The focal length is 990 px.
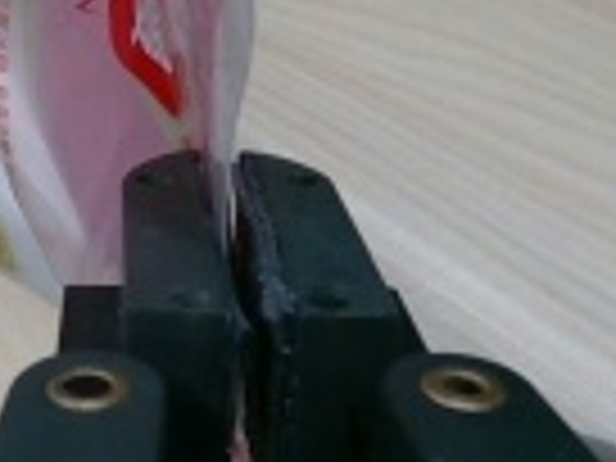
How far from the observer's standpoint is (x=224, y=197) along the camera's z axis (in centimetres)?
9.8

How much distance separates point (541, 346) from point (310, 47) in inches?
6.31

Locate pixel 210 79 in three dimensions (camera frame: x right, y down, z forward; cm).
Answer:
(-1.0, -1.5, 9.5)

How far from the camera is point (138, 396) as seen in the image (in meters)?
0.069

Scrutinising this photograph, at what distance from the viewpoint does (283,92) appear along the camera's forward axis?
38.1 cm

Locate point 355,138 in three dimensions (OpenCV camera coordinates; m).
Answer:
(0.016, -0.034, 0.360)

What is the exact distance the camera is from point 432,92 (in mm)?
371

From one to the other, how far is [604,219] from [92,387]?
0.274 metres

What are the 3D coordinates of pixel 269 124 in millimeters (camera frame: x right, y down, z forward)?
(-15, -40, 371)

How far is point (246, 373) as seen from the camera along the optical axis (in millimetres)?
89

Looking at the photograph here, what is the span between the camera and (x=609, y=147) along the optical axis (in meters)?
0.343

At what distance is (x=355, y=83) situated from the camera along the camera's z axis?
38.0 centimetres

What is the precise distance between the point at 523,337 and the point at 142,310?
234 millimetres

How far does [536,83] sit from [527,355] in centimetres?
11.7

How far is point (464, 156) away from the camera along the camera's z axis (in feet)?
1.143

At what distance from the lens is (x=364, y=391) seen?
0.080 meters

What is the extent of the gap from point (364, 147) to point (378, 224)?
37mm
